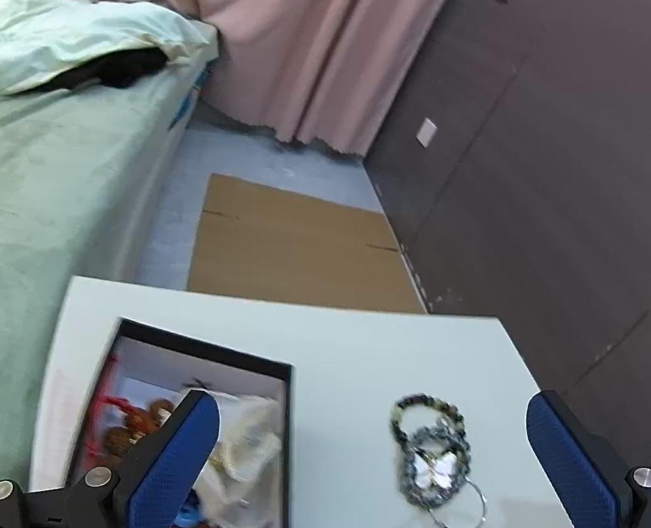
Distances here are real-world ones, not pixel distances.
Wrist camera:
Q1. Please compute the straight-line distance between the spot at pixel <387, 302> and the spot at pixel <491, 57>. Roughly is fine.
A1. ~0.84 metres

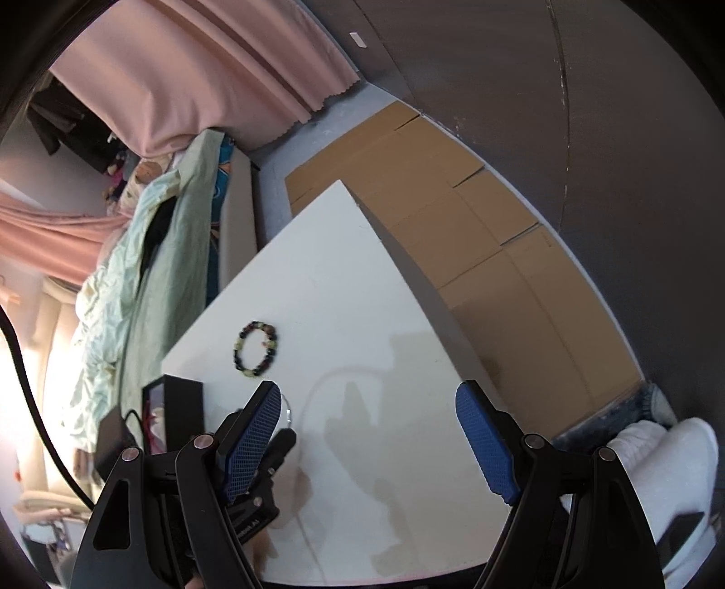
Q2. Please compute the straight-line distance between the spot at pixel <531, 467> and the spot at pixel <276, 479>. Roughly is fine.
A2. ~0.22 metres

